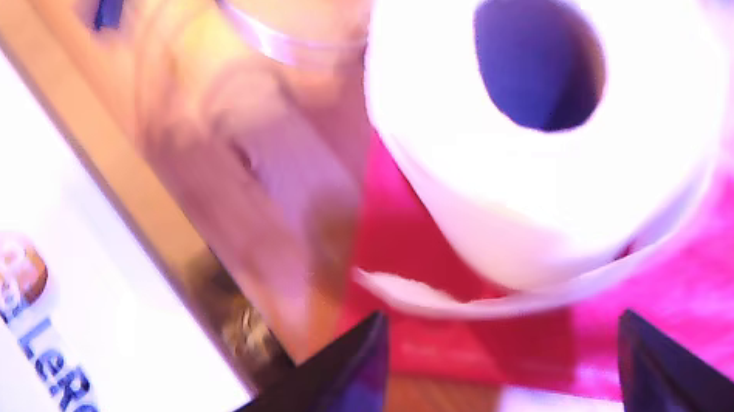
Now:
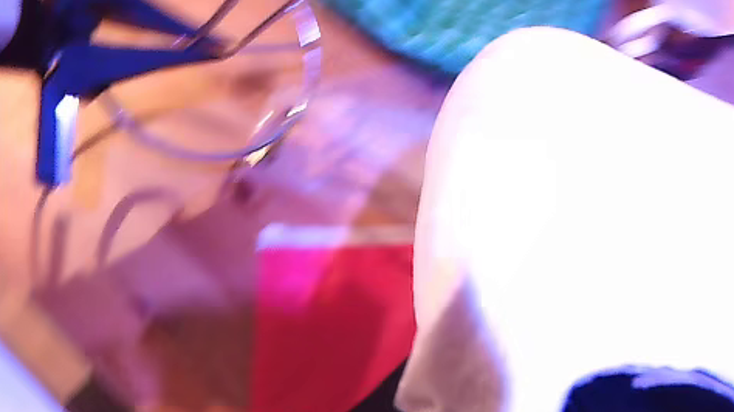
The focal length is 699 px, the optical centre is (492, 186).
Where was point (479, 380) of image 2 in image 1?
moved
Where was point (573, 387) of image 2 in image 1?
moved
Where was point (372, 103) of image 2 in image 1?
out of view
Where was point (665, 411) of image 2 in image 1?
on the gripper
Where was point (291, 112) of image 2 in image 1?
out of view
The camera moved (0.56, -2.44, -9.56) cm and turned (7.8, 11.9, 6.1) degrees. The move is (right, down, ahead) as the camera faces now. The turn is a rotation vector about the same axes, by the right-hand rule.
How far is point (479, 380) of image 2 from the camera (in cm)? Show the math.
In image 1: it moved, so can't triangulate
Depth ~ 9.1 cm
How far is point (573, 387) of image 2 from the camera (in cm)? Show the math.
In image 1: it moved, so can't triangulate
Depth ~ 9.7 cm
